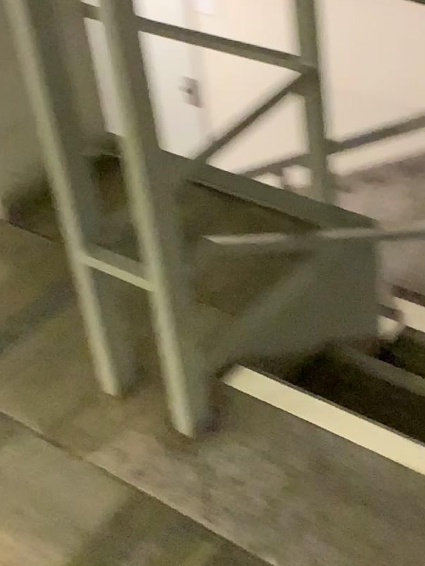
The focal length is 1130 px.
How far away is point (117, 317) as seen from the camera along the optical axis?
2091 millimetres

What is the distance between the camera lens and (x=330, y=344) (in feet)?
7.70

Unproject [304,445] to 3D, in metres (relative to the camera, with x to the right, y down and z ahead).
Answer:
(0.15, 0.27, 1.90)

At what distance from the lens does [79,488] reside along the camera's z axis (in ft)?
6.13

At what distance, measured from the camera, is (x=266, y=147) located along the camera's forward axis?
2.48 metres

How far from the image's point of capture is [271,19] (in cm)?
234

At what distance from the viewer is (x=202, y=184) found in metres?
2.18

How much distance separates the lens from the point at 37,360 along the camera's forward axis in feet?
6.99

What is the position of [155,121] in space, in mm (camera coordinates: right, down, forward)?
(-117, -331, 2289)

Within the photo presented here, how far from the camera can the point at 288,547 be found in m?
1.73

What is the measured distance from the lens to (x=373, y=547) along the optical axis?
1.71 m
